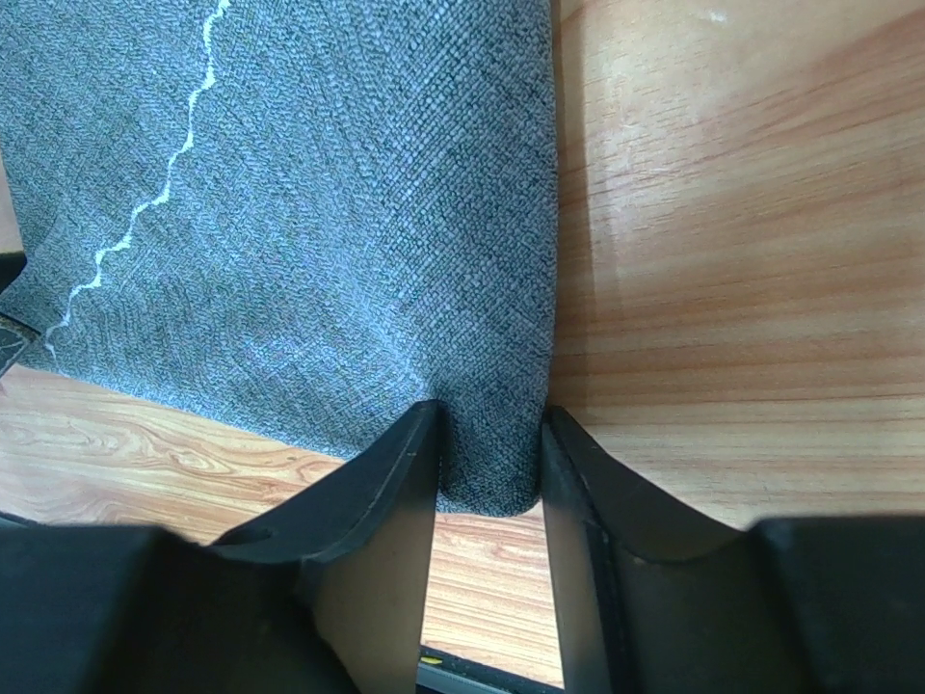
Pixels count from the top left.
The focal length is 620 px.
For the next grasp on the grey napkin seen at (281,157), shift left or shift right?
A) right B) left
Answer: B)
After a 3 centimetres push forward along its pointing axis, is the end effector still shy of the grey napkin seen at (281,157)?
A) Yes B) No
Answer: A)
